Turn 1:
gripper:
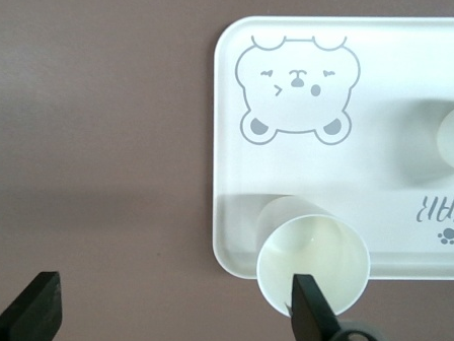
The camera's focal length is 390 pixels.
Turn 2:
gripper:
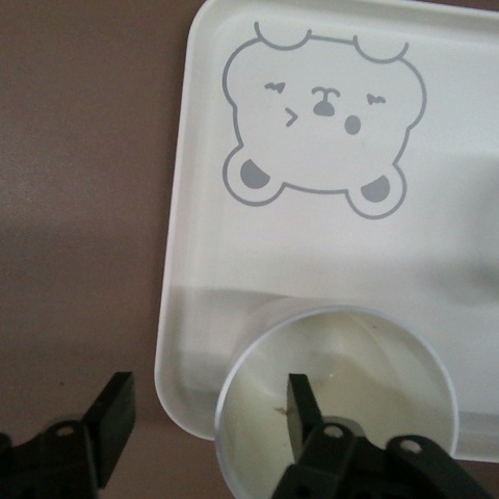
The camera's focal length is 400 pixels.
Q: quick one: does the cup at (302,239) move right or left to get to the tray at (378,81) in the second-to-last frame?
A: right
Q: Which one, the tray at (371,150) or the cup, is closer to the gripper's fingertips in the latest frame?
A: cup
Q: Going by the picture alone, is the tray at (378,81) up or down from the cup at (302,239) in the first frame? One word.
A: up
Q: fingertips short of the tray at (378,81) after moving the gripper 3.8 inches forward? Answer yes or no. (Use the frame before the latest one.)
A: yes
